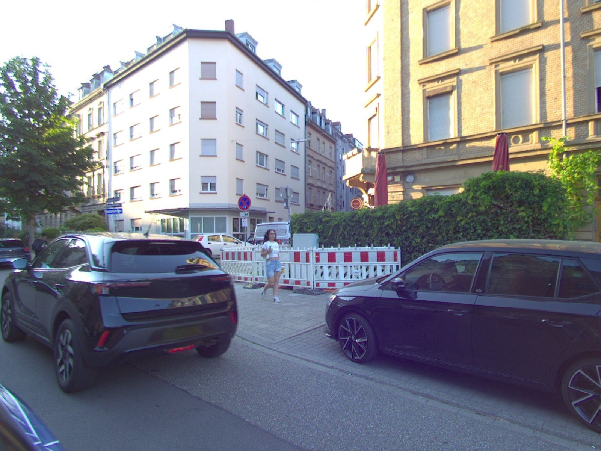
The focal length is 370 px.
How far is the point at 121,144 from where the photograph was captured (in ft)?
123

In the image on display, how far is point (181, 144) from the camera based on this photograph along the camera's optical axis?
96.7 feet

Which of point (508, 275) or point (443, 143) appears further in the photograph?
point (443, 143)

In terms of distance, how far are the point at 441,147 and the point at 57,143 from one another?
21014 millimetres

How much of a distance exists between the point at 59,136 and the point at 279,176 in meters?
20.0

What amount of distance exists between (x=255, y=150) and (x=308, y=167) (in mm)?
12721

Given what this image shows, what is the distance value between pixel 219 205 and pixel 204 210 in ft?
4.48

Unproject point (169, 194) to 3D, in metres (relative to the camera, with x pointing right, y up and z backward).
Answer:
(-10.54, 2.47, -30.92)

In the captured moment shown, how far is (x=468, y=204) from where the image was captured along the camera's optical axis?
779cm

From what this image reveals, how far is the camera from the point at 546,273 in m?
3.25

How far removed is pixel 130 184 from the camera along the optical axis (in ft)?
117

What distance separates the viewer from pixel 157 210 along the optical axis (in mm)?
32094

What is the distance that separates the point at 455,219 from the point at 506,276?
15.9 feet

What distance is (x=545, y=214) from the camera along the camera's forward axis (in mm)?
6829

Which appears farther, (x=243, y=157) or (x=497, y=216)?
(x=243, y=157)

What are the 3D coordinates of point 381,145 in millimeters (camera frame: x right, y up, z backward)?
(3801, 3620, -17294)

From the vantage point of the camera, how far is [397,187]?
16612 mm

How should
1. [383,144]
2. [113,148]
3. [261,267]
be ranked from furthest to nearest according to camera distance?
[113,148] > [383,144] > [261,267]

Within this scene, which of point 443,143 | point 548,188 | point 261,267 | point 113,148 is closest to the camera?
point 548,188

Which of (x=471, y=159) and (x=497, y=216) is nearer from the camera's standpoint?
(x=497, y=216)

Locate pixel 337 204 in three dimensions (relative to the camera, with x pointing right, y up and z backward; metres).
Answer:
(5.50, 3.07, -55.32)

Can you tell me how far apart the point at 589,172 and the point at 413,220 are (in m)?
7.46

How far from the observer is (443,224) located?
26.9ft
